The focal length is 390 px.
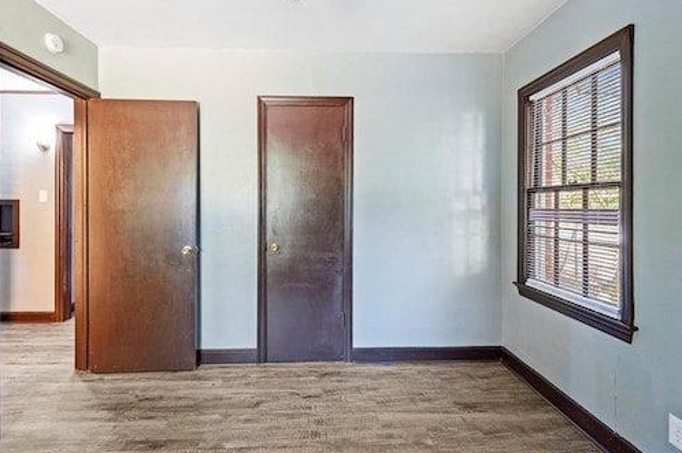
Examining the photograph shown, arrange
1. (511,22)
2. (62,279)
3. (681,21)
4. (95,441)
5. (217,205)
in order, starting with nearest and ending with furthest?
(681,21) < (95,441) < (511,22) < (217,205) < (62,279)

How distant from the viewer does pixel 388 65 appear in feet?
9.93

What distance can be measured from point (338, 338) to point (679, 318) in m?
2.11

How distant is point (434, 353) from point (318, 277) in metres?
1.11

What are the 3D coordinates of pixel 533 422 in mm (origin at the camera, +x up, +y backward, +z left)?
(-1117, -2307, -1102)

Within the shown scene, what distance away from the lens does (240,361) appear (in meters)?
3.07

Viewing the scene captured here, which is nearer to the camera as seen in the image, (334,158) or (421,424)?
(421,424)

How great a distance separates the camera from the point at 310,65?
299 centimetres

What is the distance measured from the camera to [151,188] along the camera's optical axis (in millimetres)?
2848

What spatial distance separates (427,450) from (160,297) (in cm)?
207

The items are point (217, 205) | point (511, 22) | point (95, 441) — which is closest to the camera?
point (95, 441)

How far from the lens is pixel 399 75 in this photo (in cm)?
304

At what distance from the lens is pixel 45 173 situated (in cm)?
398

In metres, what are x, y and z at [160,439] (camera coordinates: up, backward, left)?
(-1.13, -2.10, 0.96)

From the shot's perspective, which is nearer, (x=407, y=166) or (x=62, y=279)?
(x=407, y=166)

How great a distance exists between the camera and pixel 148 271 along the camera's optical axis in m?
2.89

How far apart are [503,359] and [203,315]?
7.82 ft

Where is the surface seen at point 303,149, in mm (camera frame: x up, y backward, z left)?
(609, -3021, 298)

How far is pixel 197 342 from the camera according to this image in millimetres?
3040

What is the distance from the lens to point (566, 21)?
2.28m

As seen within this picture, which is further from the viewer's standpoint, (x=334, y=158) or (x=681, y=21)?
(x=334, y=158)

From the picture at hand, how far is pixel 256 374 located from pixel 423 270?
150 cm

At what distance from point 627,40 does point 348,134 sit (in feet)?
5.85
